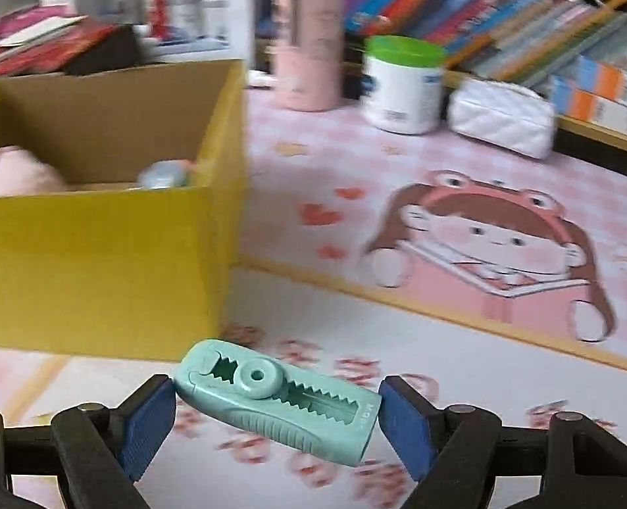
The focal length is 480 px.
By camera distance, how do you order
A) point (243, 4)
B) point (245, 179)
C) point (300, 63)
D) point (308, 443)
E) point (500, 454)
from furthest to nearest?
point (243, 4), point (300, 63), point (245, 179), point (308, 443), point (500, 454)

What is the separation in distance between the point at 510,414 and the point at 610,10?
57.1 cm

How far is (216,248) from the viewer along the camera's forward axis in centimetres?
25.0

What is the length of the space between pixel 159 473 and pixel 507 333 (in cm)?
23.8

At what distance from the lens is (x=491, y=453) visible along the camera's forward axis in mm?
77

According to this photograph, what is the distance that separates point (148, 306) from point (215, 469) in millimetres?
93

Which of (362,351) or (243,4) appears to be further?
(243,4)

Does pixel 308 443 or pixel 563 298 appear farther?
pixel 563 298

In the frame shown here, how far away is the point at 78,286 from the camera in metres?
0.239

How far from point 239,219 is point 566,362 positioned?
265 millimetres

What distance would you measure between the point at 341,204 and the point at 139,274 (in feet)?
0.752

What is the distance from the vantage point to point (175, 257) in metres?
0.230

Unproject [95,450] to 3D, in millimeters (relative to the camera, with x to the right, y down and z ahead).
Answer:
(-37, 34, 74)

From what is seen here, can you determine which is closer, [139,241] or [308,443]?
[308,443]

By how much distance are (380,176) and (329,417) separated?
0.371 m

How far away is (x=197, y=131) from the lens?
40.8cm

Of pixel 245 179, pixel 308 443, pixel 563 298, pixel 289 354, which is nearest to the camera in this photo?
pixel 308 443

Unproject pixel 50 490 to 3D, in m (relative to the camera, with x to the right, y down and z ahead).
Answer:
(-0.131, 0.120, 0.202)

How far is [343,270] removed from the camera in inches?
14.07

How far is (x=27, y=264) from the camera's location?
228 mm

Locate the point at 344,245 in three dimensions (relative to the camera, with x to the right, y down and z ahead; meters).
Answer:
(0.024, -0.007, 0.381)

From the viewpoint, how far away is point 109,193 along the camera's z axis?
0.673 ft

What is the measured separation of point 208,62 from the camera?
37.2 centimetres
